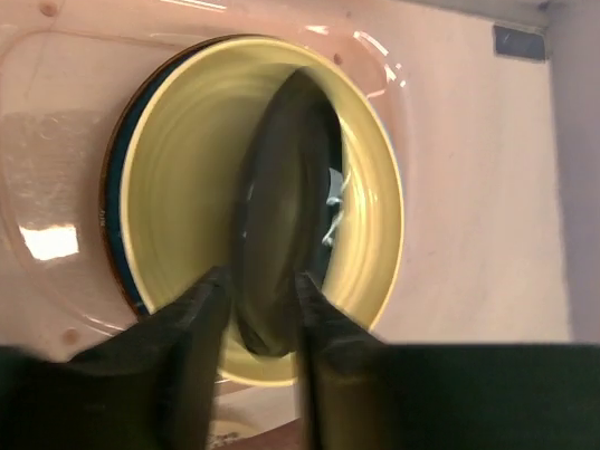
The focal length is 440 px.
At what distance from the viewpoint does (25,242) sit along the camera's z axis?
0.752 ft

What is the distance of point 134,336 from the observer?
3.34 inches

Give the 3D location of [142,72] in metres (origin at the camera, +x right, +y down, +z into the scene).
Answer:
(-0.098, -0.095, 0.266)

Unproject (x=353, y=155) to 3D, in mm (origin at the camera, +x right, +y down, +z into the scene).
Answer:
(37, -48, 307)

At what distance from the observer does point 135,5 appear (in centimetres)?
26.5

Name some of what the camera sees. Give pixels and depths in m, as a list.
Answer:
- pale yellow plate [181, 213]: 0.225 m

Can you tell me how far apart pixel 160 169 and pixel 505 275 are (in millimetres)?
408

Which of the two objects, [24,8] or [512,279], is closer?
[24,8]

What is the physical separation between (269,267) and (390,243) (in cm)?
11.6

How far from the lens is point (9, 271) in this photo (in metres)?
0.23

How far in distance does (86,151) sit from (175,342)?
8.05 inches

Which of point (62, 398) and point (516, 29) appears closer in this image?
point (62, 398)

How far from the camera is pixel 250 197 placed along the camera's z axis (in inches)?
8.81

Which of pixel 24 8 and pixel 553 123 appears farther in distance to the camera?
pixel 553 123

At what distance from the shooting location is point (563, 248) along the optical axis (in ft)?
1.85

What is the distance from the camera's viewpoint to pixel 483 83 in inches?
18.47

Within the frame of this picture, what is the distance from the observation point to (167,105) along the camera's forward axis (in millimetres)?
214

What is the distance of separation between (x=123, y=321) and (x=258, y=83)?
0.16 meters
